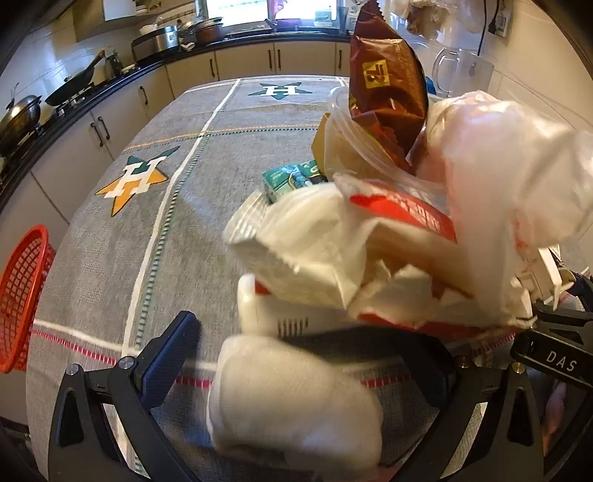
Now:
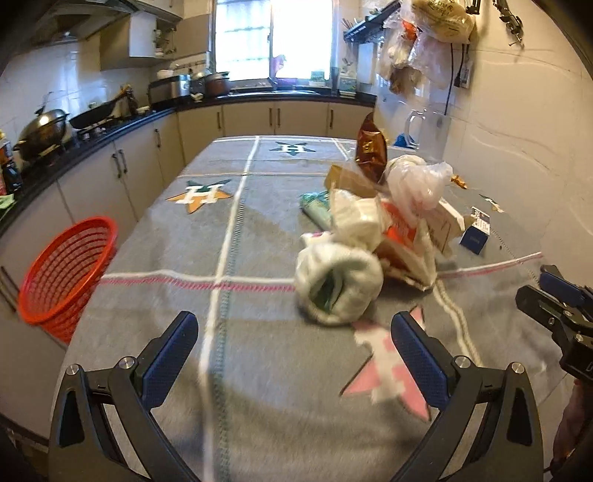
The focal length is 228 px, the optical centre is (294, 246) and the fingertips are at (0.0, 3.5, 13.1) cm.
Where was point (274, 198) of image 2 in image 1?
[229, 175]
